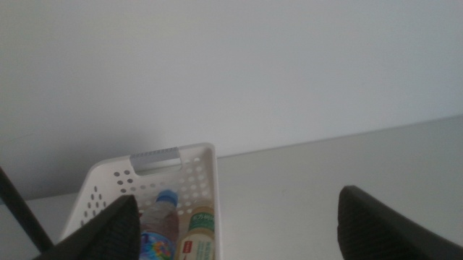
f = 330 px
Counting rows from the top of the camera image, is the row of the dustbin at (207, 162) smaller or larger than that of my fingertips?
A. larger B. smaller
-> B
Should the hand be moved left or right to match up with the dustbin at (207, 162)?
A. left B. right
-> A
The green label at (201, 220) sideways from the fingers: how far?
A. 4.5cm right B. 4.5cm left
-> B
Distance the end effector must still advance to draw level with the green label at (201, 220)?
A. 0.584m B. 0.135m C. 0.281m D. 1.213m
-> C
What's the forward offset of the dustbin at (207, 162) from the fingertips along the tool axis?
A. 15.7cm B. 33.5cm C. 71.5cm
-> B
